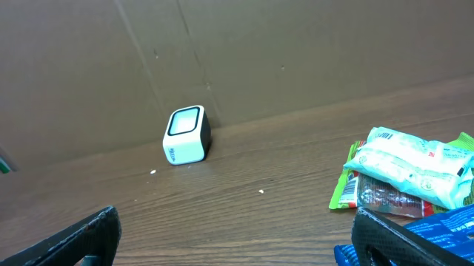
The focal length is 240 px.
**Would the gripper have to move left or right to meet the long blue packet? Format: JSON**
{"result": "right"}

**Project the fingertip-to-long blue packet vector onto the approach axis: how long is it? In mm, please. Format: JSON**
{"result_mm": 74}

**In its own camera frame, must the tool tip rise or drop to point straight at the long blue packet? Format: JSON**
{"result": "down"}

